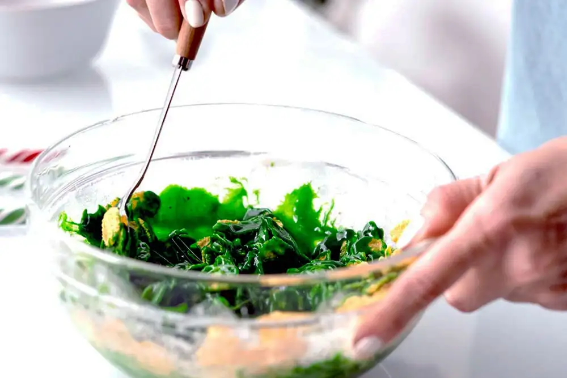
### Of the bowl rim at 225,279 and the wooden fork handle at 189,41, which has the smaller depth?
The bowl rim, I think.

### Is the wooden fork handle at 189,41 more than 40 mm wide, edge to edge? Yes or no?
No

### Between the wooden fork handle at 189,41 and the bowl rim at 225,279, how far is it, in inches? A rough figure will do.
They're about 9 in apart.

